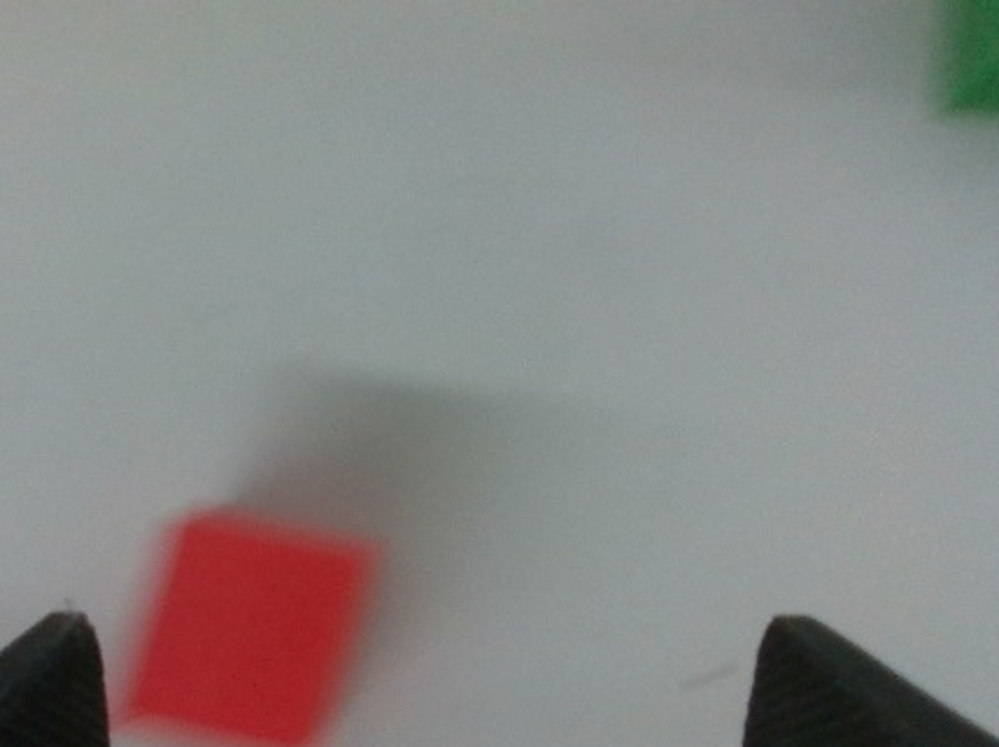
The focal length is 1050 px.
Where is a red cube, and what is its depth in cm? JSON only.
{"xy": [243, 655], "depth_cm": 23.3}
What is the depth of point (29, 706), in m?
0.10
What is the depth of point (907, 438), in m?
0.31
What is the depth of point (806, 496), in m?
0.31
